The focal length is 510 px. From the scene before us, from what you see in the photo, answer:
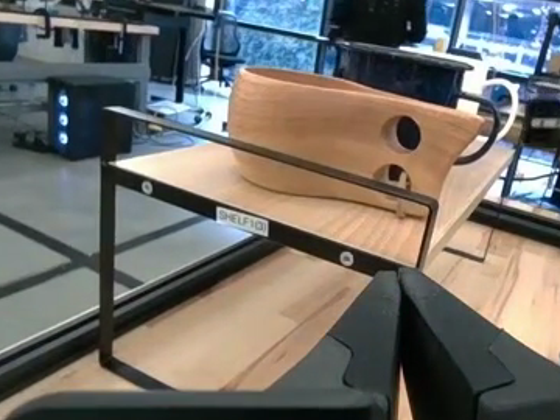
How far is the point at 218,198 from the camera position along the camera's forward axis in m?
0.29

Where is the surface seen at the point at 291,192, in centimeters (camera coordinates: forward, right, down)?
(30.5, 0.8, -1.1)

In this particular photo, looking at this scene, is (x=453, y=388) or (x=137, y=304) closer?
(x=453, y=388)

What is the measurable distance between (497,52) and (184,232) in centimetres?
314.0

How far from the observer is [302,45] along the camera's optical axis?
16.154 feet

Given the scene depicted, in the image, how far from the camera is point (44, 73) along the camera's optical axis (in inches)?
127.34

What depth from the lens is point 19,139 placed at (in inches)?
136.48

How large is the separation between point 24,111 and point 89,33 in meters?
0.66

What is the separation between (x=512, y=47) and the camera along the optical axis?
4.00m

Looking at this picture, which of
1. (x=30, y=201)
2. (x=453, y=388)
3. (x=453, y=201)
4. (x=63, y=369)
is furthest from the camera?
(x=30, y=201)

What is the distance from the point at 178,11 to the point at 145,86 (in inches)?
27.55

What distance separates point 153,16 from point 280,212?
3.89 meters

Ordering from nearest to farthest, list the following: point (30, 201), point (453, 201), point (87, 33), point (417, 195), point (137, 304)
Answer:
point (417, 195) → point (453, 201) → point (137, 304) → point (30, 201) → point (87, 33)

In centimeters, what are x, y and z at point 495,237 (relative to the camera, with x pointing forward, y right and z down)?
(69.8, 31.3, 4.0)

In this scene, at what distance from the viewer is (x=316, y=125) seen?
27.9 cm

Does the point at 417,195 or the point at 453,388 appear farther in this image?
the point at 417,195

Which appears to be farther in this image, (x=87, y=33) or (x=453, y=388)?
(x=87, y=33)

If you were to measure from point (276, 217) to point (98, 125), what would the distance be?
10.977ft

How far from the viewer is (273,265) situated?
1.773ft

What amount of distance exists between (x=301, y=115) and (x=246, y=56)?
5165mm

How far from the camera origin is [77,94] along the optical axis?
10.496ft

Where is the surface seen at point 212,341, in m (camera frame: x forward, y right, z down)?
(0.406, -0.051, 0.103)

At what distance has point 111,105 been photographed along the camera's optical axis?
11.076ft
